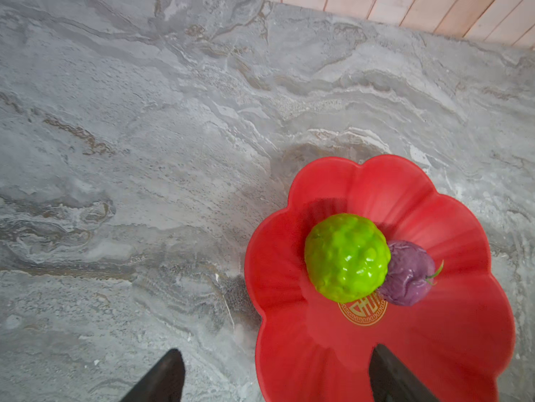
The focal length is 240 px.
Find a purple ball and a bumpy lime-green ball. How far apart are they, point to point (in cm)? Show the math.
Purple ball: pixel (406, 286), depth ≈ 21.4 cm
Bumpy lime-green ball: pixel (346, 249), depth ≈ 18.9 cm
Offset in the image plane ≈ 6.9 cm
Depth offset = 21.4 − 18.9 = 2.5 cm
Distance = √(offset in the image plane² + depth offset²) = √(6.9² + 2.5²) = 7.3 cm
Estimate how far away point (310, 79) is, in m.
0.317
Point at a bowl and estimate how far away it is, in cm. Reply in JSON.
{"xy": [451, 336], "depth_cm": 24.2}
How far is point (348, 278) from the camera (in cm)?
19.0
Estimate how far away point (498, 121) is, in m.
0.375
